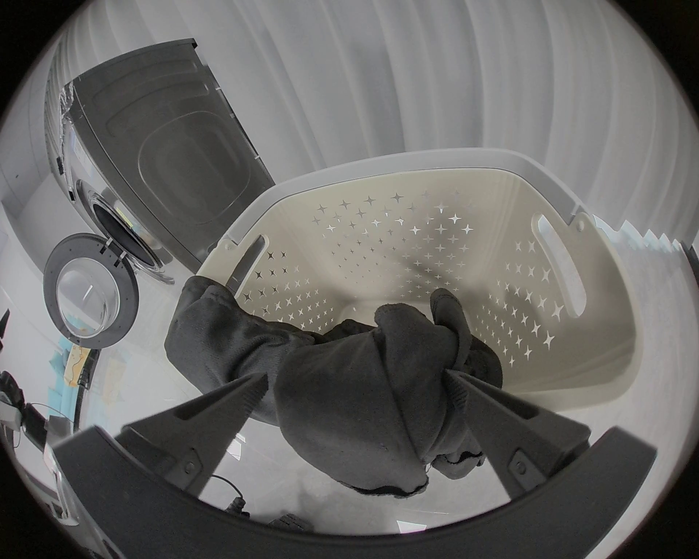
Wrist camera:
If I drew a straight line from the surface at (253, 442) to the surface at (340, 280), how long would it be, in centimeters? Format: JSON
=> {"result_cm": 48.8}
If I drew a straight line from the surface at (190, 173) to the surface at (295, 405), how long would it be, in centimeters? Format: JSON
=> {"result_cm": 51.7}
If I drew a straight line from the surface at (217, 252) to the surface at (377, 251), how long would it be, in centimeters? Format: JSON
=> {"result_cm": 26.3}
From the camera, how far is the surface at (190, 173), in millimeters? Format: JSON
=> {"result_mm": 320}
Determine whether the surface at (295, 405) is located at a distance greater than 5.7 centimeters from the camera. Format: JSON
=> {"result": true}
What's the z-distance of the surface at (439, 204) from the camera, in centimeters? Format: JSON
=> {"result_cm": 23.9}
